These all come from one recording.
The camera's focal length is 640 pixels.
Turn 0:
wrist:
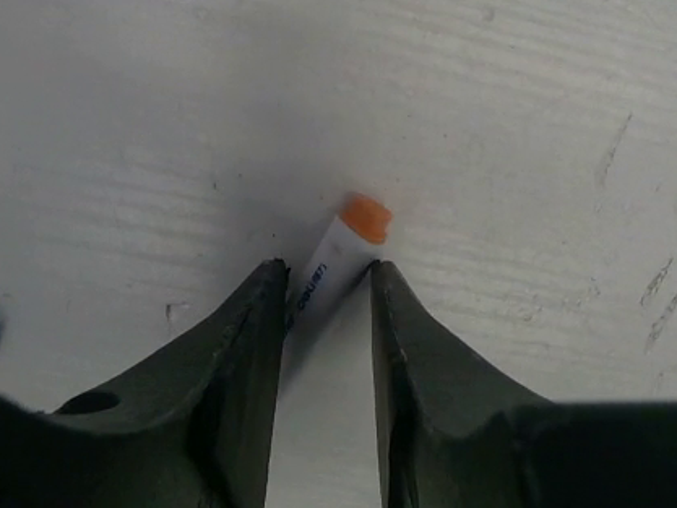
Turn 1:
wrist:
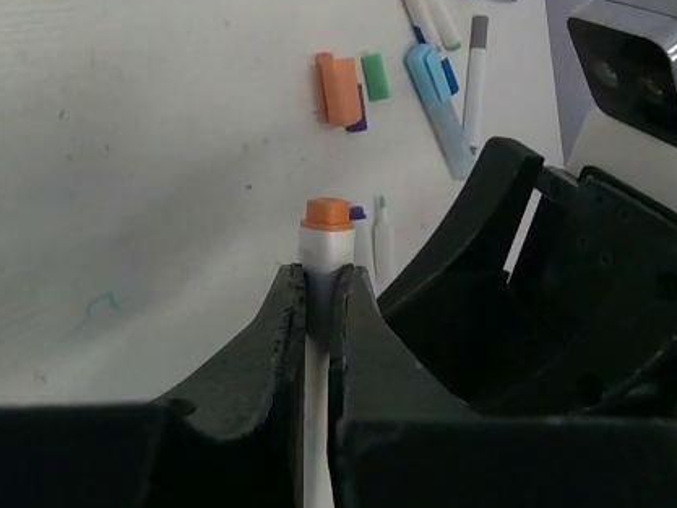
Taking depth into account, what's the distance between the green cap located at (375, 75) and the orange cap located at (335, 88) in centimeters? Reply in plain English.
~5.2 centimetres
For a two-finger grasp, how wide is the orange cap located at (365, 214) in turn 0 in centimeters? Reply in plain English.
roughly 1.2 centimetres
